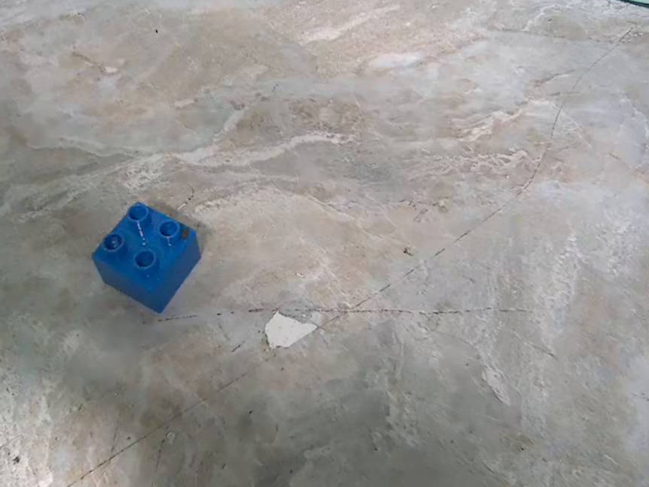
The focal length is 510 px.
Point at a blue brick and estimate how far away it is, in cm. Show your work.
Location: (146, 257)
Opposite edges: (121, 291), (172, 218)
Size in pixels = √((172 − 121)² + (291 − 218)²) = 89 px
Real size ≈ 3.6 cm
Depth = focal length × real size ÷ size in pixels = 510 × 3.6 ÷ 89 = 20.6 cm
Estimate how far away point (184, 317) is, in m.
0.217
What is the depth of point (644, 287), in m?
0.230
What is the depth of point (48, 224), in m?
0.241
